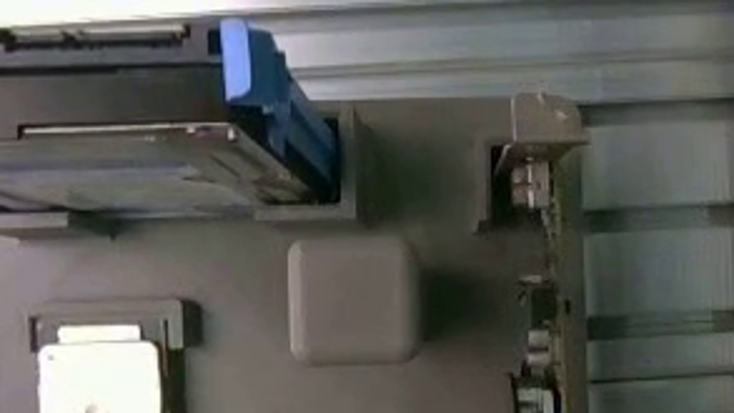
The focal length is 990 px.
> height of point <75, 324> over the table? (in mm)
around 20 millimeters
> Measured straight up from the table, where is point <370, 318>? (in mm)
around 147 millimeters
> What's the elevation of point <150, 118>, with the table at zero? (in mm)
around 156 millimeters
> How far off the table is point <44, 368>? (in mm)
around 24 millimeters
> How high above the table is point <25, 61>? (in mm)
around 156 millimeters
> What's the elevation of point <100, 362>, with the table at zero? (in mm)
around 24 millimeters
